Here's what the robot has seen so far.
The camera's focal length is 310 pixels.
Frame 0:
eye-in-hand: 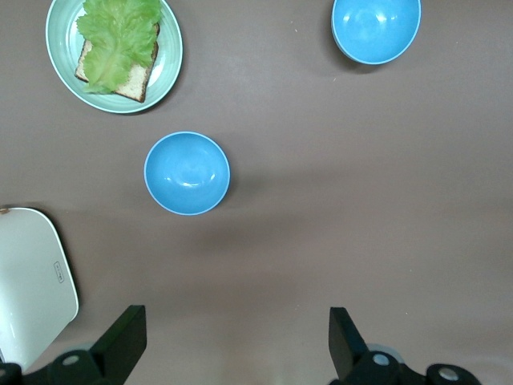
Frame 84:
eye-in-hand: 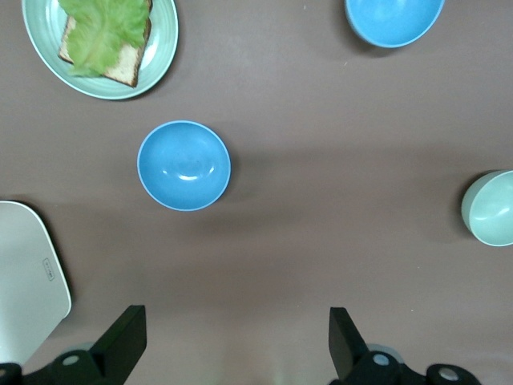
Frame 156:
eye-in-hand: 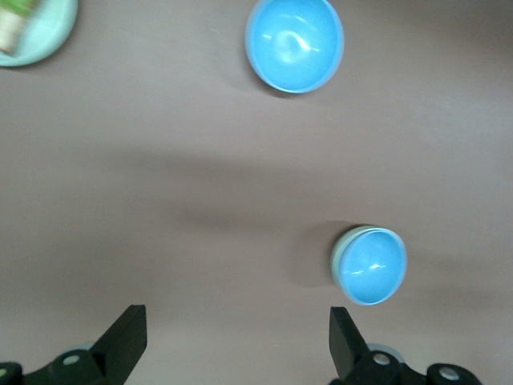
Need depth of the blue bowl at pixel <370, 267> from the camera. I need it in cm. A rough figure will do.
60 cm.
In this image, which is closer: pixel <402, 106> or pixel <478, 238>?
Pixel <402, 106>.
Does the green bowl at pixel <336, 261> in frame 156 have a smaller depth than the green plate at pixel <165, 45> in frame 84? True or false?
False.
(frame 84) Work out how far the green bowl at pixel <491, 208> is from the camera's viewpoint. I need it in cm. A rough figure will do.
56 cm.
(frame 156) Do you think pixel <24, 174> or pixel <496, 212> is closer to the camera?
Pixel <24, 174>.
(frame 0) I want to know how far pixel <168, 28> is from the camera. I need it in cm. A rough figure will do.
47 cm.
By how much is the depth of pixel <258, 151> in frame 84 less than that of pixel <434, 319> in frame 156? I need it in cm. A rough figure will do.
19 cm.
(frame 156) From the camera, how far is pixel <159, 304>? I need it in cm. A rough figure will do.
56 cm.
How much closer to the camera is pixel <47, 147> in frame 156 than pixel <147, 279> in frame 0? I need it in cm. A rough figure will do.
13 cm.
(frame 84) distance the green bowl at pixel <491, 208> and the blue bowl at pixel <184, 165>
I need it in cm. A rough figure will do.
55 cm.
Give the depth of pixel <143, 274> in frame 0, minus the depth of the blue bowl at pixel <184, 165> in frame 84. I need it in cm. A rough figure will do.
10 cm.
